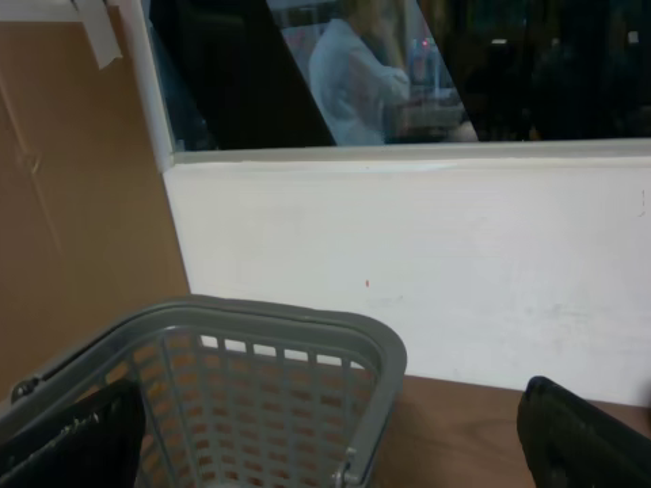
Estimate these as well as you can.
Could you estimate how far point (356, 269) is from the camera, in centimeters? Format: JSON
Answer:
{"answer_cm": 68.6}
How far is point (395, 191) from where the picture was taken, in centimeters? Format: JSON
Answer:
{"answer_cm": 62.2}
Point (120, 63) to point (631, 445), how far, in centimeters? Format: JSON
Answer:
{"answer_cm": 73.2}
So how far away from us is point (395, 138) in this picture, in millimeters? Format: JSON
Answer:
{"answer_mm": 659}
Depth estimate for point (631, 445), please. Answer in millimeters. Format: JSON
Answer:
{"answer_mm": 64}
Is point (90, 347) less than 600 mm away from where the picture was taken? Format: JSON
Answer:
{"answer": true}
